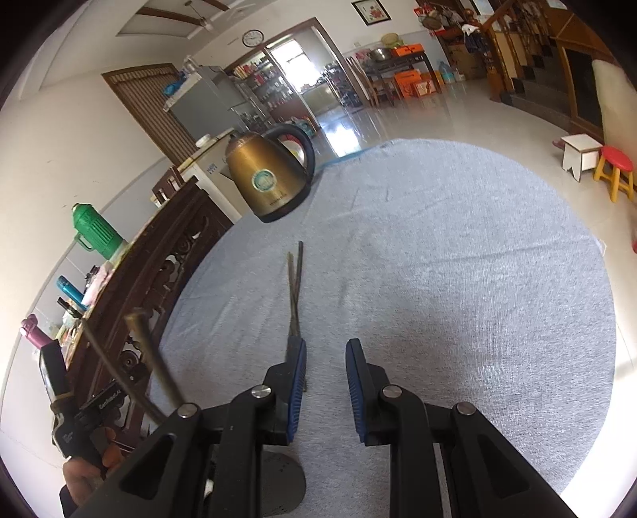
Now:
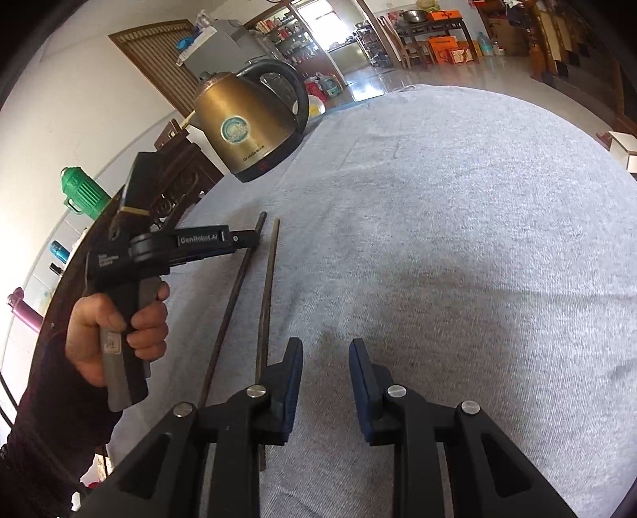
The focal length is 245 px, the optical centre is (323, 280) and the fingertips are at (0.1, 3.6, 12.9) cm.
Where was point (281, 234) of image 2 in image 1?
[317, 255]
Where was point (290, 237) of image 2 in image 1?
[325, 257]
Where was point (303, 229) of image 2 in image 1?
[336, 250]
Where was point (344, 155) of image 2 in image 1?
[351, 201]
